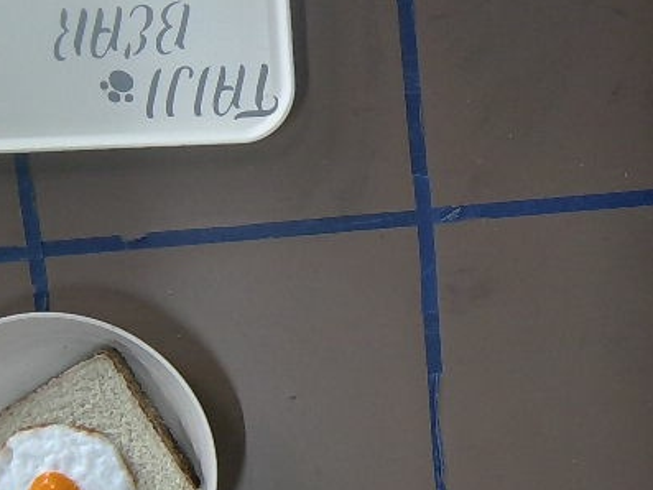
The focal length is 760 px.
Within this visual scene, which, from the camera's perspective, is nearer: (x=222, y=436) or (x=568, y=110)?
(x=568, y=110)

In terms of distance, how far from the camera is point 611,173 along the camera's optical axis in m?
0.465

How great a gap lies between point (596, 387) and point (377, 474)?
0.506ft

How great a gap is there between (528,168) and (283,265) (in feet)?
0.544

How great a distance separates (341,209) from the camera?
0.481 metres

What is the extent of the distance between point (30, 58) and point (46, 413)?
21.8cm

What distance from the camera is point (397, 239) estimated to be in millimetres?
480

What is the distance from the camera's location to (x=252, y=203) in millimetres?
486

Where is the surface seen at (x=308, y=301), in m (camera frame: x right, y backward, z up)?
(-0.011, -0.487, -0.036)

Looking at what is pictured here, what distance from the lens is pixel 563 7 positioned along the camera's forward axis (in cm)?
46.0

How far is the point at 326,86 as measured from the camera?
0.476 metres

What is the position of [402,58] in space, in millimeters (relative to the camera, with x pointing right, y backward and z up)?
(47, -471, 114)

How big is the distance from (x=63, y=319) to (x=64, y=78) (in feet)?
0.482

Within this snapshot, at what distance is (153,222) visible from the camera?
492 mm

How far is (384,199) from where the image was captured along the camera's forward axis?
0.478 metres

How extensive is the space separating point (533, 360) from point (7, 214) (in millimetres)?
345

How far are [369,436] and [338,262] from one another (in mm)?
116

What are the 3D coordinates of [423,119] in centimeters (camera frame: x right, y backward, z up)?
(6.0, -47.2, 7.8)

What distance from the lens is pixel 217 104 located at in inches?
18.94
